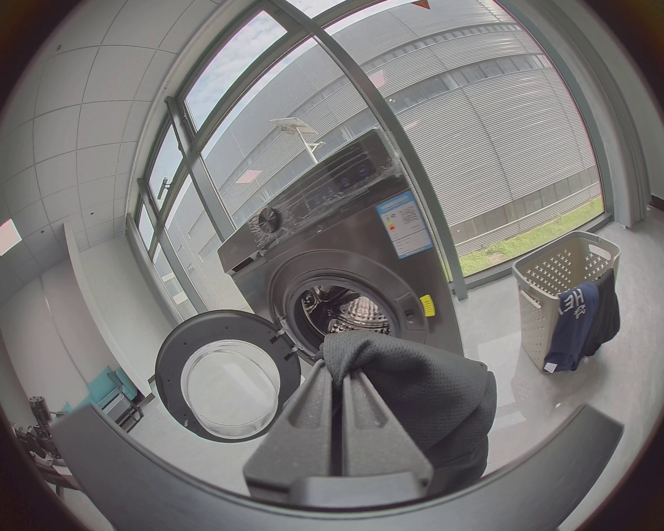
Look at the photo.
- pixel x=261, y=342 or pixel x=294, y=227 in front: pixel x=294, y=227
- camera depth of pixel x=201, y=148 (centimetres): 129.9
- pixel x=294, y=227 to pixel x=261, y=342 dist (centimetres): 35.6
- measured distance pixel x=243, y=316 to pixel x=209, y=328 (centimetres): 10.3
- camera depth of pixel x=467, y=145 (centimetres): 70.2
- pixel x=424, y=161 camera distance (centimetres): 82.4
